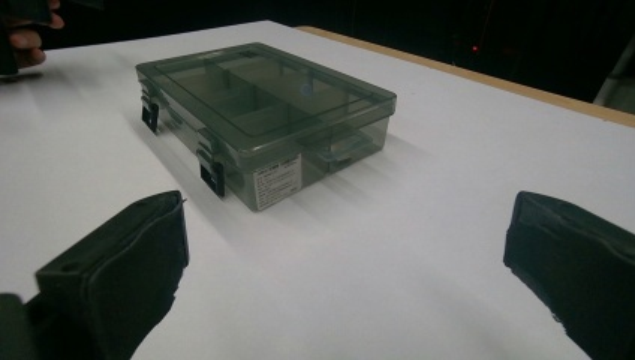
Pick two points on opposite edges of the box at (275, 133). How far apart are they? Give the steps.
Actual size ≈ 18.7 cm
Edges: (141, 84), (352, 162)
Size in pixels = √((352 − 141)² + (162 − 84)²) = 225 px
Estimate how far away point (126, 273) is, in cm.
6.1
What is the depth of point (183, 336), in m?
0.14
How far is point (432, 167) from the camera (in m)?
0.25
